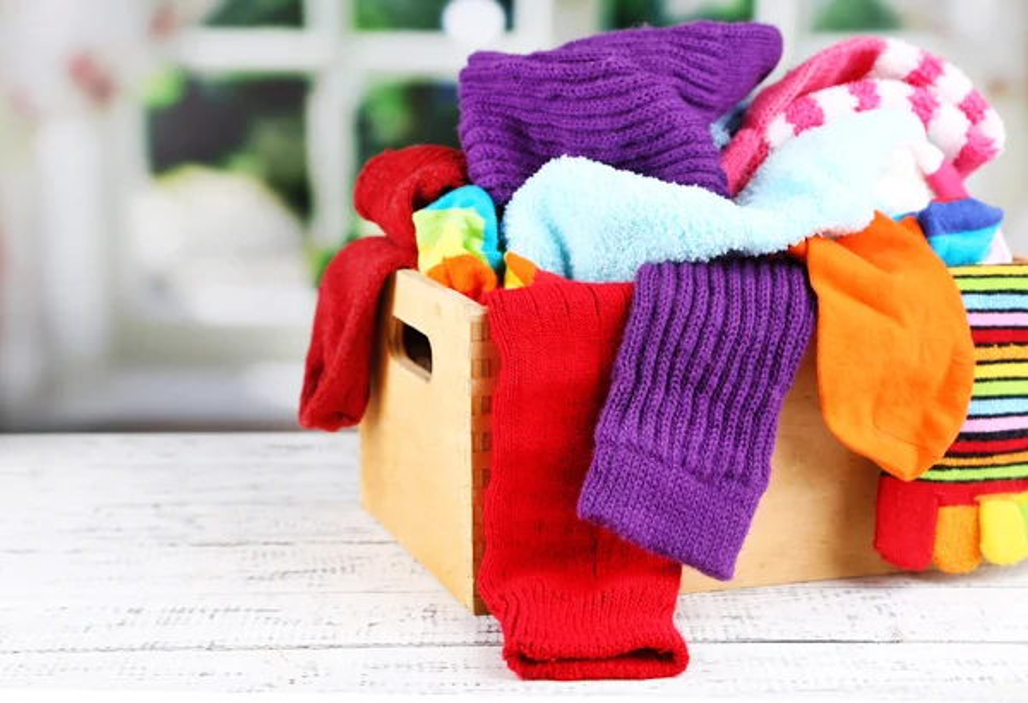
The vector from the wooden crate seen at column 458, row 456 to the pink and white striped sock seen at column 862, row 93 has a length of 29.1cm.
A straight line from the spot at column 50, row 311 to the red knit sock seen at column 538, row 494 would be 53.0cm long.
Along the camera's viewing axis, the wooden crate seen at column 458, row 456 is 97.2cm out.
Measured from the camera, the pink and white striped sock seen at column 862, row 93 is 105.0cm away.
